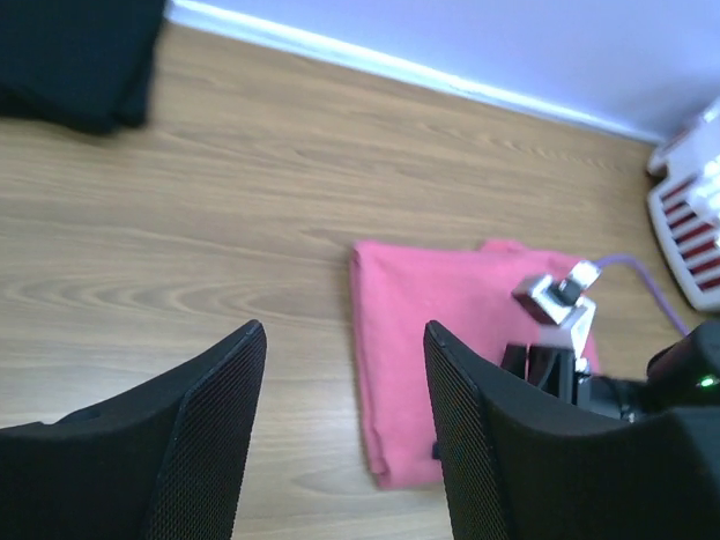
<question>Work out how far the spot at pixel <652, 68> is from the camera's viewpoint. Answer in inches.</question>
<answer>24.3 in or so.</answer>
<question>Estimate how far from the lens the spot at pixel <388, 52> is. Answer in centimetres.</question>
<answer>Approximately 57.5 cm.</answer>
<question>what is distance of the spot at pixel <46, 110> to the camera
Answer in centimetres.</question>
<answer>Somewhere near 37.2 cm.</answer>
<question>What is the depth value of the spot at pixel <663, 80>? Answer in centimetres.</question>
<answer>The spot at pixel <663, 80> sits about 63.5 cm away.</answer>
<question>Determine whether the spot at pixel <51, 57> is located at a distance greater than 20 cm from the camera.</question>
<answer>yes</answer>
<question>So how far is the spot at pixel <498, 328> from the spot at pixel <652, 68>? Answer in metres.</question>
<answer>About 0.458 m.</answer>
